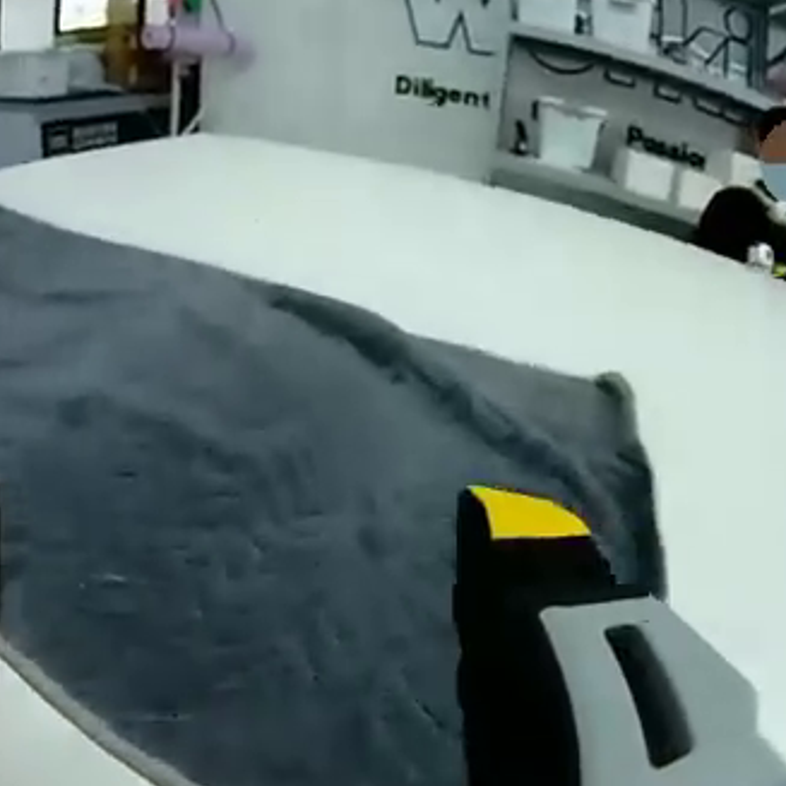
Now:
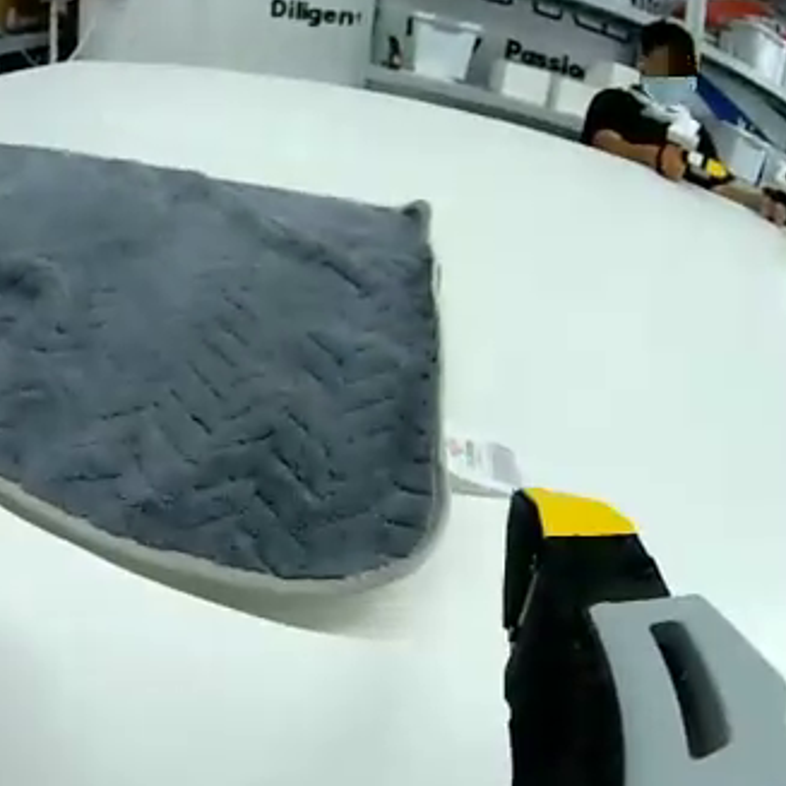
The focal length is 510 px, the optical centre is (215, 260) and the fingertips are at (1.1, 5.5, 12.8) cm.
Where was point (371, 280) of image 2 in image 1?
[591, 494]
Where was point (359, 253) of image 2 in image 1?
[574, 454]
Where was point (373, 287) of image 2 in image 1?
[595, 504]
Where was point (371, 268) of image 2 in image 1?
[590, 476]
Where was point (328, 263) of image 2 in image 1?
[555, 470]
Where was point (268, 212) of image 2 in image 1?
[480, 390]
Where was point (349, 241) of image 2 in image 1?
[556, 433]
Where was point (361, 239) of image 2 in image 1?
[566, 429]
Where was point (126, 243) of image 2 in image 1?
[304, 416]
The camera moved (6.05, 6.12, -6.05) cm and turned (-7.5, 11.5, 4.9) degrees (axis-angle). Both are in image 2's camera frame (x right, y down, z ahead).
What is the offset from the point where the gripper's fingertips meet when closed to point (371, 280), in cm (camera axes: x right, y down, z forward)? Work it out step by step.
Match in image 1: (591, 494)
Lens distortion: too large to triangulate
Estimated depth ≈ 28.8 cm
Right of the camera ≈ 9.1 cm
Down from the camera ≈ 1.1 cm
Offset = (right, down, depth) − fingertips = (9.1, 1.1, 28.8) − (1.1, 5.5, 12.8) = (8.0, -4.4, 16.0) cm
Between the fingers? no
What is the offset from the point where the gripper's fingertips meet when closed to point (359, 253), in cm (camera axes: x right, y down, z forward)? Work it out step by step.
Match in image 1: (574, 454)
Lens distortion: too large to triangulate
Estimated depth ≈ 31.4 cm
Right of the camera ≈ 9.1 cm
Down from the camera ≈ -0.4 cm
Offset = (right, down, depth) − fingertips = (9.1, -0.4, 31.4) − (1.1, 5.5, 12.8) = (8.0, -5.9, 18.6) cm
Between the fingers? no
